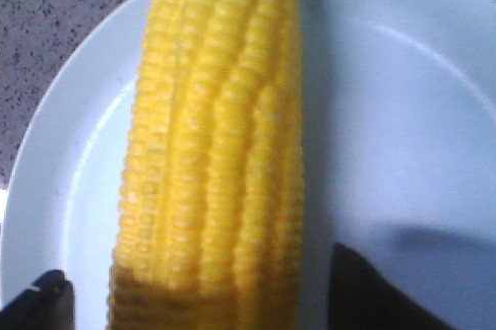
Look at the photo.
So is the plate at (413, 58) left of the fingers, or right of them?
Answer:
Right.
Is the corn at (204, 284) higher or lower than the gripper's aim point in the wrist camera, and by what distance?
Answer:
Up 0.6 centimetres.
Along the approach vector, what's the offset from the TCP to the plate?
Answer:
Around 4.0 centimetres.
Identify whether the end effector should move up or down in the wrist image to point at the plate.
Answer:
Up.
